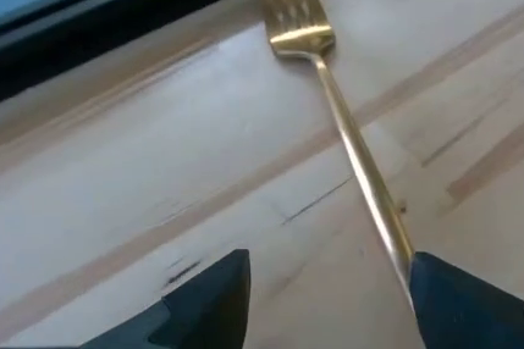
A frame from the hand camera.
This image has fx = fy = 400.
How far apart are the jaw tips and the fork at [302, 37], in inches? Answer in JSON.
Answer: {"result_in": 3.9}
